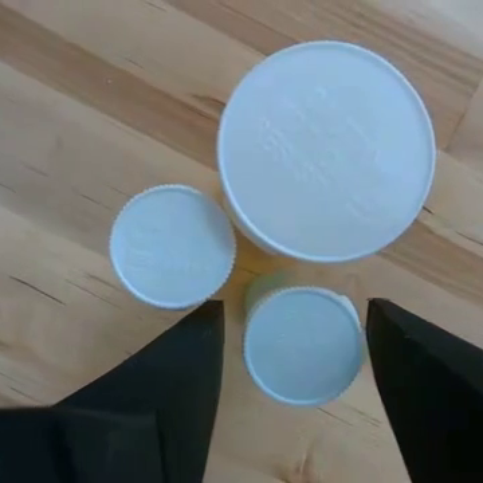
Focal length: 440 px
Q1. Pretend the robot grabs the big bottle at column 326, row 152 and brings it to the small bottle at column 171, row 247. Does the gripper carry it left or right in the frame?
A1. Left

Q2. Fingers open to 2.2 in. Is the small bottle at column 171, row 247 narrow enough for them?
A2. Yes

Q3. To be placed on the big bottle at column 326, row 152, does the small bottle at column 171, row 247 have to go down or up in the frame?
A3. Up

